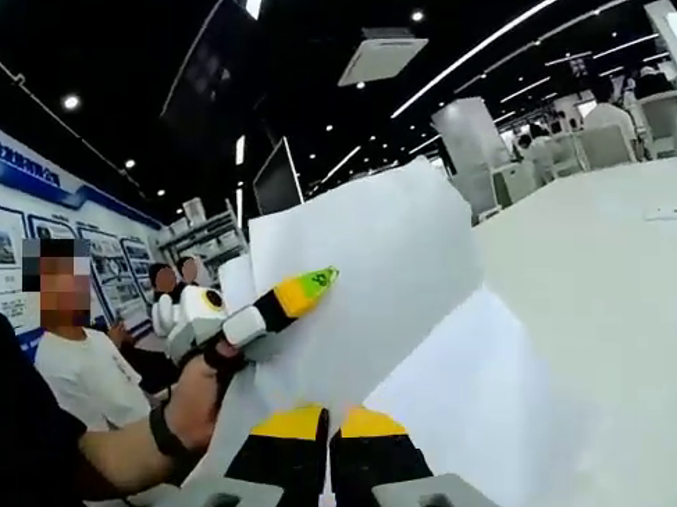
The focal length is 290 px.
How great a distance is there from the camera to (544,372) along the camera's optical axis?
150mm

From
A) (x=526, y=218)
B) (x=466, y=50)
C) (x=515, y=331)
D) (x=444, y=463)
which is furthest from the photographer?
(x=466, y=50)

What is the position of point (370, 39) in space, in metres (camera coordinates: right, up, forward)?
(0.343, 2.184, 2.377)

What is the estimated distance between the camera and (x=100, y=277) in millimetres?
2008

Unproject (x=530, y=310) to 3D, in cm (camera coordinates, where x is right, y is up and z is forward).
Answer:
(18.3, -5.0, 23.1)

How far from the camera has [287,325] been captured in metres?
0.223

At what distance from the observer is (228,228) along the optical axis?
4.637 m

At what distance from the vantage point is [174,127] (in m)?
0.889

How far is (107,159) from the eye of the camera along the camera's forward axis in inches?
105.53

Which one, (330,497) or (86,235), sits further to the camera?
(86,235)

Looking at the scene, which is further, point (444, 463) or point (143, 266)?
point (143, 266)

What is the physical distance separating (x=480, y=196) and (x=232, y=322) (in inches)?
94.01

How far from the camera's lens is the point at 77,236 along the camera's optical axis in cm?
176.0

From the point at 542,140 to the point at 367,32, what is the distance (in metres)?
2.268

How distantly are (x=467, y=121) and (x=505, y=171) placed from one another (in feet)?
10.807

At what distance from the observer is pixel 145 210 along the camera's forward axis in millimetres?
4184

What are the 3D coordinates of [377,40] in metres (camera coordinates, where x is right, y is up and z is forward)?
(0.418, 2.200, 2.412)

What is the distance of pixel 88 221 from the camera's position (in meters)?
2.096

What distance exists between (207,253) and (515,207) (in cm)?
462.2

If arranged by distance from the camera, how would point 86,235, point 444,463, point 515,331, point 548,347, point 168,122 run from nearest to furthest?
1. point 444,463
2. point 548,347
3. point 515,331
4. point 168,122
5. point 86,235

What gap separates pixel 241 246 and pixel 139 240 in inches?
64.86

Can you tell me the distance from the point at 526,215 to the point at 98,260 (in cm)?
306.5

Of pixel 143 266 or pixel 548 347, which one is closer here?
pixel 548 347
